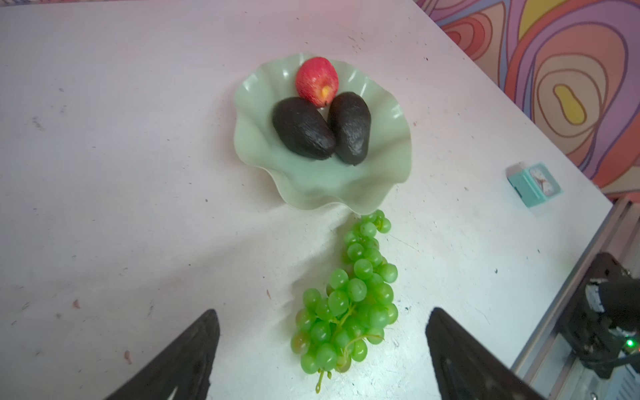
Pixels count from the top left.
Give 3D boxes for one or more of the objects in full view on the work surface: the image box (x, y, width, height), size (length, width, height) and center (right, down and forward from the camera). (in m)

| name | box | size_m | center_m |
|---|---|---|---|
| green grape bunch | [291, 210, 107, 183] | [0.169, 0.076, 0.065] | [0.039, 0.082, 0.230] |

